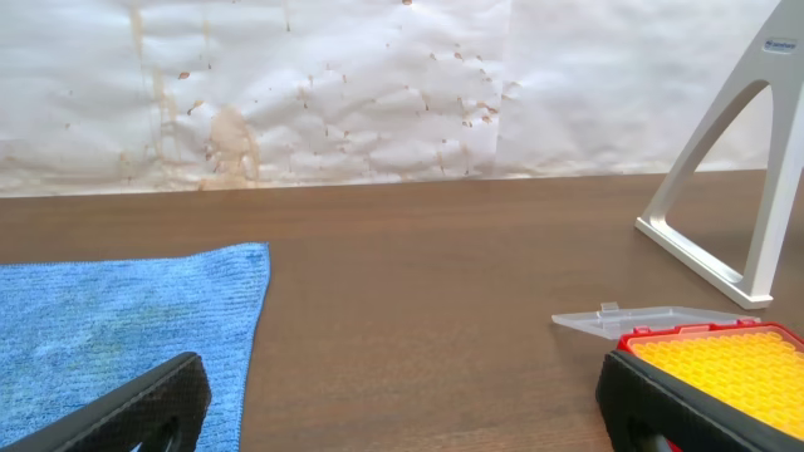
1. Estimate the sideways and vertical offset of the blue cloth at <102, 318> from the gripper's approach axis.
Left by 26.6 cm / down by 15.2 cm
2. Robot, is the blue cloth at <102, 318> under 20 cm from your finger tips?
No
